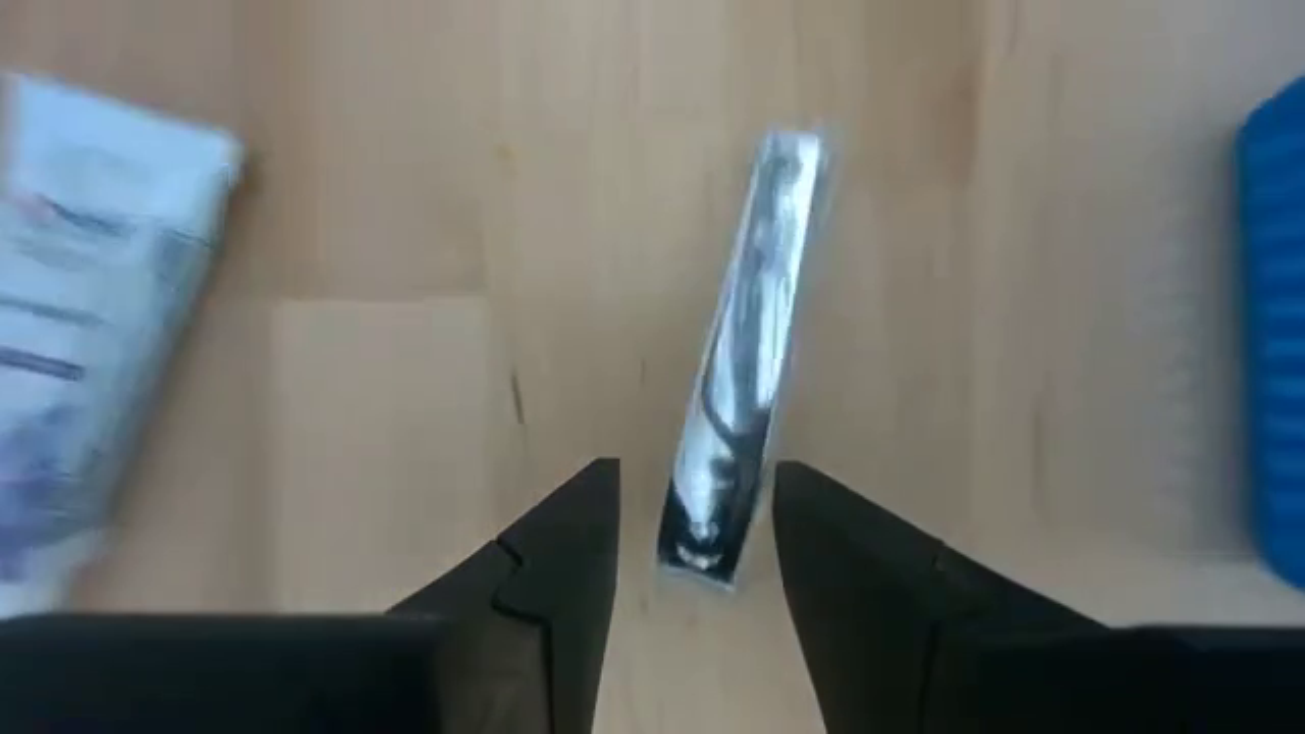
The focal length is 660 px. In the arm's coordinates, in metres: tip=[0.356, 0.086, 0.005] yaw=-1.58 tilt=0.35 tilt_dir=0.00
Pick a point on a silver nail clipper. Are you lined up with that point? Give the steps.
Silver nail clipper: pixel (722, 459)
Going straight down, the gripper lands at: (709, 480)
Offset right in the picture: about 0.003 m
Offset up in the picture: about 0.003 m
Picture right, in the arm's axes = (cos(yaw), sin(yaw)) = (cos(-1.58), sin(-1.58)) = (-0.009, -1.000)
Picture up, in the arm's axes = (-sin(yaw), cos(yaw)) = (1.000, -0.009)
Move = offset right * picture right + offset up * picture up = 0.003 * (-0.009, -1.000) + 0.003 * (1.000, -0.009) = (0.003, -0.003) m
New position = tip + move = (0.356, 0.086) + (0.003, -0.003) = (0.359, 0.083) m
Length of the move = sqrt(0.003^2 + (-0.003)^2) = 0.004 m
Lined up (within 0.02 m)? 0.004 < 0.02, so yes
